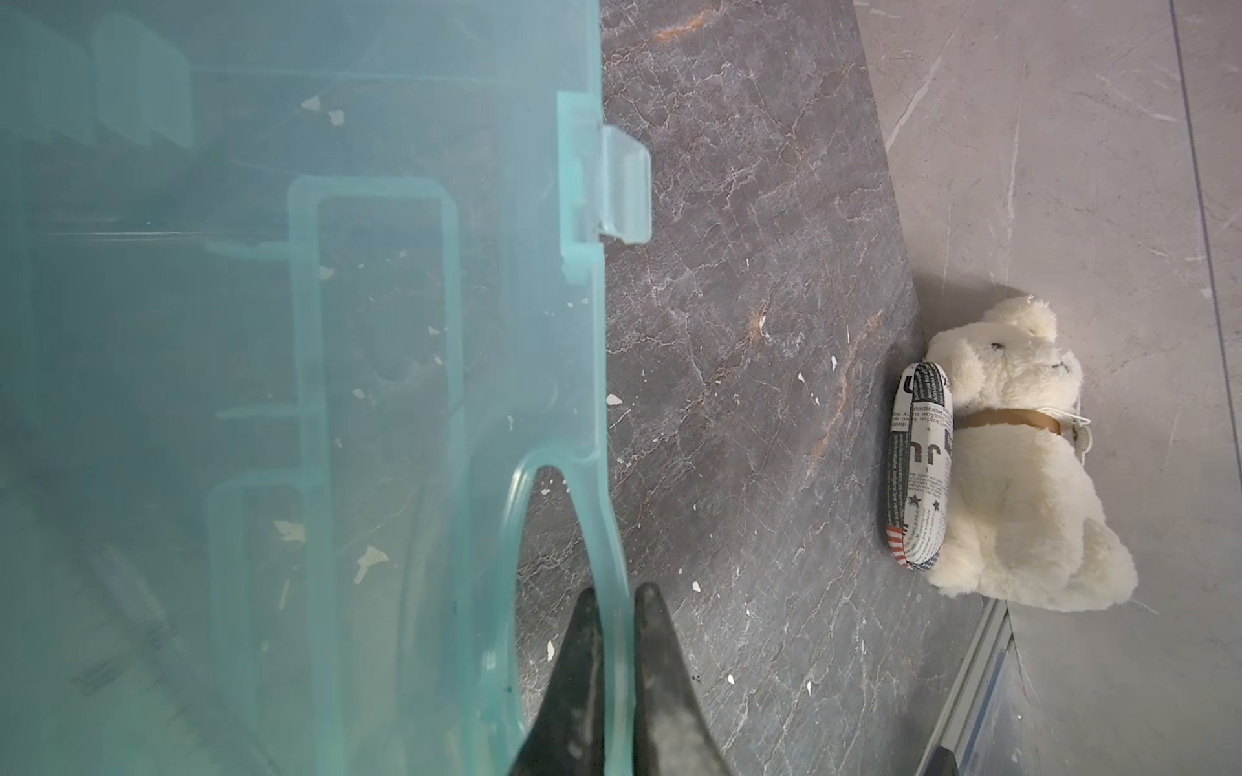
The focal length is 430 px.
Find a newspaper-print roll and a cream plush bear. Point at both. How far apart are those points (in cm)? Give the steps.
Newspaper-print roll: at (920, 432), depth ≈ 34.4 cm
Cream plush bear: at (1032, 548), depth ≈ 32.8 cm
Offset in the image plane ≈ 10.9 cm
Depth offset = 34.4 - 32.8 = 1.6 cm
Straight-line distance = sqrt(offset in the image plane^2 + depth offset^2) = sqrt(10.9^2 + 1.6^2) = 11.0 cm
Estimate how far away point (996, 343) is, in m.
0.391
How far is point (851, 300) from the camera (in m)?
0.355
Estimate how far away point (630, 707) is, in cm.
7.5
